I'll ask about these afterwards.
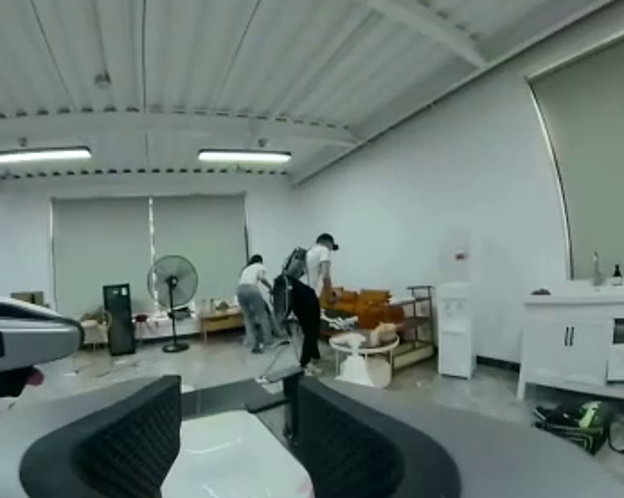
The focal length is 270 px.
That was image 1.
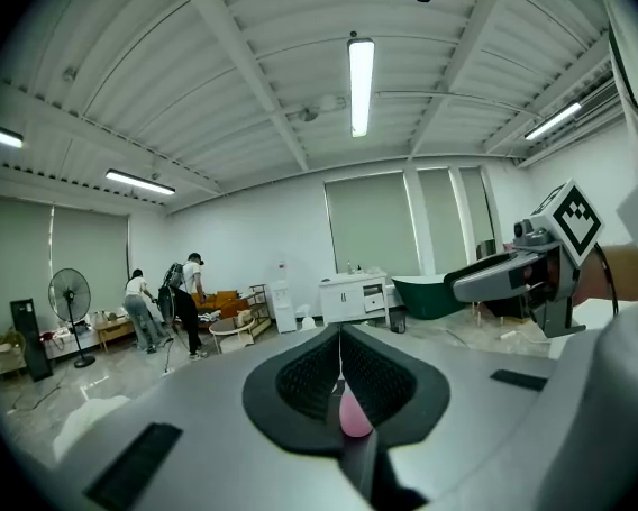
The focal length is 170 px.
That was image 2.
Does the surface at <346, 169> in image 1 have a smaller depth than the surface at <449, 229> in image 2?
No
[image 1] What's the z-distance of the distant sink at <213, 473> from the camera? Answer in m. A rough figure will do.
0.5 meters
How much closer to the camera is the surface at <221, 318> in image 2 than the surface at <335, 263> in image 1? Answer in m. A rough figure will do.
1.8 meters
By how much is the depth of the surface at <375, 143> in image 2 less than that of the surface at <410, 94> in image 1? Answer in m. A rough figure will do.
0.4 meters
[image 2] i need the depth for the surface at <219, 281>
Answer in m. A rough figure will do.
3.3 meters
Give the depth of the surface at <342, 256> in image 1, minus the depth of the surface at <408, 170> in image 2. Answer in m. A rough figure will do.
1.6 meters
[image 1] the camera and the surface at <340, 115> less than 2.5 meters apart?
No
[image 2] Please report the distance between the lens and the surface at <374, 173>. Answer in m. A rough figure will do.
2.9 meters
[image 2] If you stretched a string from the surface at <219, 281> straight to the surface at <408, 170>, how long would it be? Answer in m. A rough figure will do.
4.4 meters
